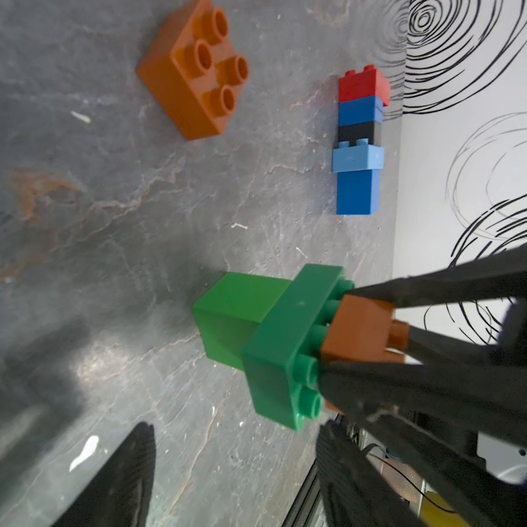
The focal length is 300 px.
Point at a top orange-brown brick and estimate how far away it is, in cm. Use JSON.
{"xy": [192, 70], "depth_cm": 10.1}
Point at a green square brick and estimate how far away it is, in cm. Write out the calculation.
Pixel: (236, 304)
Edges: (208, 356), (252, 275)
Size in pixels = sqrt((252 - 208)^2 + (356 - 275)^2) = 92 px
Physical size ≈ 4.4 cm
Distance = focal length * physical size / size in pixels = 300 * 4.4 / 92 = 14.3 cm
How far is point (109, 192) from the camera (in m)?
0.102
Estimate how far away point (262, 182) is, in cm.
18.0
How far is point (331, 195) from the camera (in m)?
0.281
